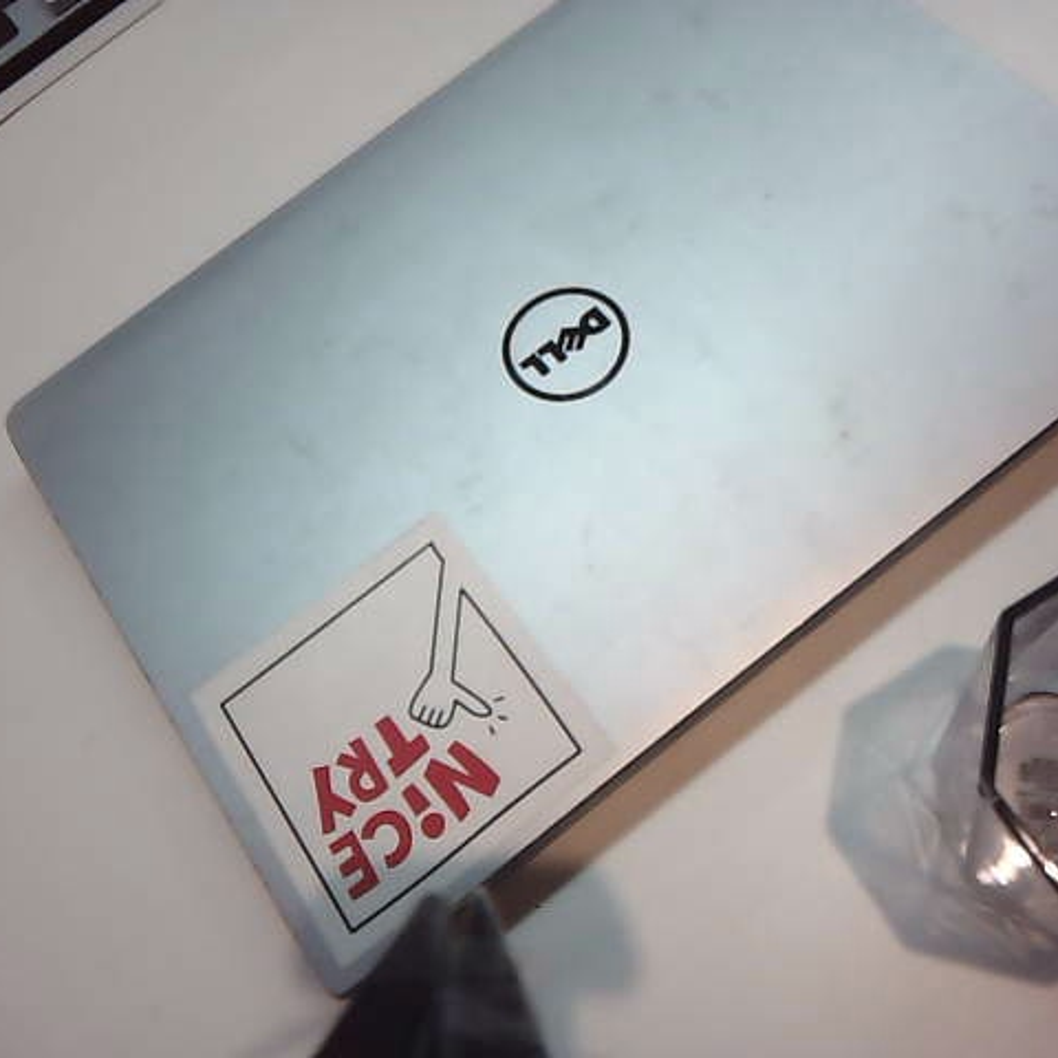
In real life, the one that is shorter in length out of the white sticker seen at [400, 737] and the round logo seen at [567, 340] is the round logo.
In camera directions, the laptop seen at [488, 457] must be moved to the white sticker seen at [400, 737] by 0.9 inches to the left, 3.1 inches down and 1.0 inches back.
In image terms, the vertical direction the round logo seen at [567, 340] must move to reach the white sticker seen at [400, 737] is down.
